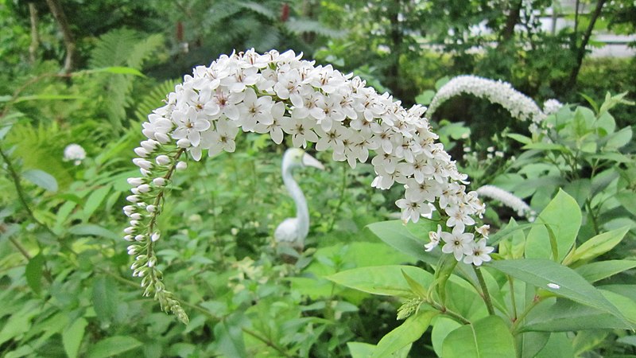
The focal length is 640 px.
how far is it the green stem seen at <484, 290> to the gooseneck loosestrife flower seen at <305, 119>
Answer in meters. About 0.117 meters, straight-line.
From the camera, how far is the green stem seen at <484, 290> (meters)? Looks like 0.305 meters.
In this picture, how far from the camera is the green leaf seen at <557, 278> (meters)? Estimated at 0.277 meters.
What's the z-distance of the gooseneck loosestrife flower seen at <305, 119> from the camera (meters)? The depth is 0.292 meters.
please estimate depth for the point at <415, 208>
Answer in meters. About 0.295 meters from the camera.
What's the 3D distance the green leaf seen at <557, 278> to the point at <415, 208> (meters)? That's roughly 0.068 meters.
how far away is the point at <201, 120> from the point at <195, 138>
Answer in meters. Looks like 0.009 meters.
